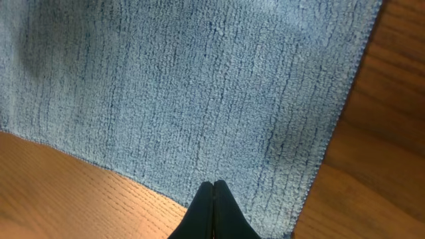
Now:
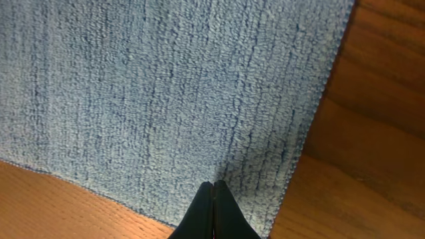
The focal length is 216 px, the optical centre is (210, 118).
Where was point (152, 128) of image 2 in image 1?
[202, 137]
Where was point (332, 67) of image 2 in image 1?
[346, 97]
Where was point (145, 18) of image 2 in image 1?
[205, 55]
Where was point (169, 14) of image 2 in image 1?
[223, 53]
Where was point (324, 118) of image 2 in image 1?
[340, 136]
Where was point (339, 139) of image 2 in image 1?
[353, 153]
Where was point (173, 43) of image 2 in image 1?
[225, 73]
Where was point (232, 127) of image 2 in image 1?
[268, 139]
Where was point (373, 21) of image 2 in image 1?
[378, 66]
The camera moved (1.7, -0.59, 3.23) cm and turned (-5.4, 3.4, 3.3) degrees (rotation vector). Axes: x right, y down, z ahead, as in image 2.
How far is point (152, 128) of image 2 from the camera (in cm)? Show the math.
In image 1: (202, 137)
Lens distortion: small
With the camera's turn undone = (202, 137) rotated by (5.4, -3.4, -3.3) degrees = (190, 117)
Disparity in x = 190 - 152 = 38 px
Pixels from centre = 190 - 210 = -20 px
Depth = (focal length × move right - pixels from centre × move ahead) / disparity = (216 × 1.7 - (-20) × 3.23) / 38 = (367.2 - (-64.6)) / 38 = 431.8 / 38 = 11.4 cm
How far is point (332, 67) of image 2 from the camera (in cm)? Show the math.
In image 1: (346, 97)
Lens distortion: small
With the camera's turn undone = (346, 97) rotated by (5.4, -3.4, -3.3) degrees = (329, 70)
Disparity in x = 329 - 332 = -3 px, too small to triangulate
Depth by eye ≈ 8.8 cm
